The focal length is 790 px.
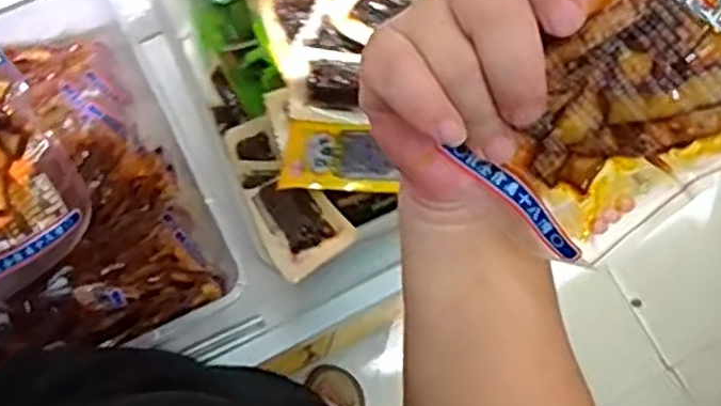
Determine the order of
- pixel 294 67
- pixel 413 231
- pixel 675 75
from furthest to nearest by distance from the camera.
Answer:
pixel 294 67 > pixel 413 231 > pixel 675 75

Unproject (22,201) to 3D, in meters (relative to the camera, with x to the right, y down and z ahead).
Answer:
(-0.169, -0.001, 0.387)

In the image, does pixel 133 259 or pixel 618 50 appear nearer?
pixel 618 50

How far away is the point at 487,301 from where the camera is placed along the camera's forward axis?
0.320 meters

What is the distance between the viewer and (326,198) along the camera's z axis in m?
0.566

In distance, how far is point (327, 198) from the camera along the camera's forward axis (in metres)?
0.566

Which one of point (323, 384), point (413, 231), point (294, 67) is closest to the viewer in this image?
point (413, 231)

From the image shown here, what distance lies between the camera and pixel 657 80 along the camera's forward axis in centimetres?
23.4

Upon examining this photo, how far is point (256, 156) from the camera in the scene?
0.627 metres

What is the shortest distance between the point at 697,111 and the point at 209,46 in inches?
21.10

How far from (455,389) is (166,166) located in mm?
357

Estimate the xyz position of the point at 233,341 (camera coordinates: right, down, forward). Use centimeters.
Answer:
(-10.6, 11.5, 65.7)

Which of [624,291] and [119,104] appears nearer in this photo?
[119,104]

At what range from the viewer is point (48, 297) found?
0.592 m

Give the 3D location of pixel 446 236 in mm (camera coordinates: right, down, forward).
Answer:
(33, 13, 309)

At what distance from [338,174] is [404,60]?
331mm

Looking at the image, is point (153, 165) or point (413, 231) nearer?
point (413, 231)

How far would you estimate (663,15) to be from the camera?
227 millimetres

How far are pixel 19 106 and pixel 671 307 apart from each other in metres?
1.300

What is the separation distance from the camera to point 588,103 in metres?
0.248

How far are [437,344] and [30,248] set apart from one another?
20.9cm

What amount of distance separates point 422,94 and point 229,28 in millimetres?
469

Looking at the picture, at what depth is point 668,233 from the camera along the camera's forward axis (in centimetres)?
147.9
